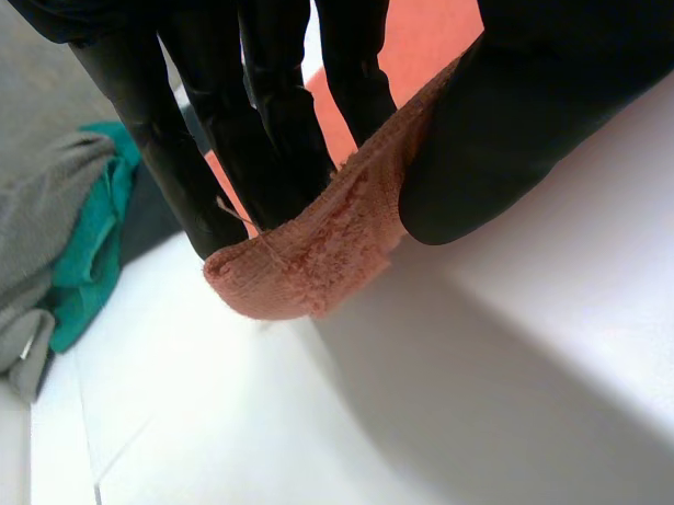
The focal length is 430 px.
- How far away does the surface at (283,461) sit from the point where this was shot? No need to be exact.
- Around 0.24 m.
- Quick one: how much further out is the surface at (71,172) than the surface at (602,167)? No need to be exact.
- Around 0.27 m.
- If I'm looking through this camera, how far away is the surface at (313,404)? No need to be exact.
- Around 0.25 m.
